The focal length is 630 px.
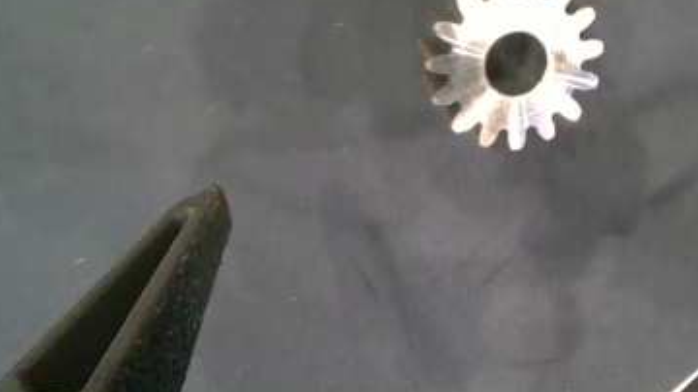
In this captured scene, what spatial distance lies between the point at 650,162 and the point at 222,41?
129 mm

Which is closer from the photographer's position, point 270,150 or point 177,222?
point 177,222

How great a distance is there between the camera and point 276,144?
7.08 inches

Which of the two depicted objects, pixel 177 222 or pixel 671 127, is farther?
pixel 671 127

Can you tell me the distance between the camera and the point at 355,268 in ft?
0.65

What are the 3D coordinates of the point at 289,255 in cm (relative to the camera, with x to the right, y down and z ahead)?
(-1.7, 1.8, 19.4)

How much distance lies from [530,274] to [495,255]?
0.01 m

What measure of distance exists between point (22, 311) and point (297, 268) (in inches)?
3.26

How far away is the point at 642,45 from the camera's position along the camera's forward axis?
0.559 ft

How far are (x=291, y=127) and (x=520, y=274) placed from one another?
0.09m

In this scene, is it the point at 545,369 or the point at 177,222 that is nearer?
the point at 177,222

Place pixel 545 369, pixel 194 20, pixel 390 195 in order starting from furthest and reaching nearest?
pixel 545 369, pixel 390 195, pixel 194 20

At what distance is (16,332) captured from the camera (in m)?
0.20

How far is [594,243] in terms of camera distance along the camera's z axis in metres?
0.20

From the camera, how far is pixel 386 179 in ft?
0.61

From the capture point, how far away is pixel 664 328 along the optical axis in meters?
0.21

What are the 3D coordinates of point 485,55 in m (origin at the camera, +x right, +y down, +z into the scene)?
(0.033, -0.034, 0.150)

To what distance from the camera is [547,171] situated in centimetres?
18.6

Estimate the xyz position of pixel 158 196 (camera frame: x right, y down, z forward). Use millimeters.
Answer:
(-53, 1, 185)

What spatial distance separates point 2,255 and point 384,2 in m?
0.13

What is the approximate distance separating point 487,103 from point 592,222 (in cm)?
6.5

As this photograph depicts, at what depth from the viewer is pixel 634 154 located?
0.18 meters

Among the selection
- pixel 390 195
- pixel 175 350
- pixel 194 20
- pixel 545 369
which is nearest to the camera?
pixel 175 350
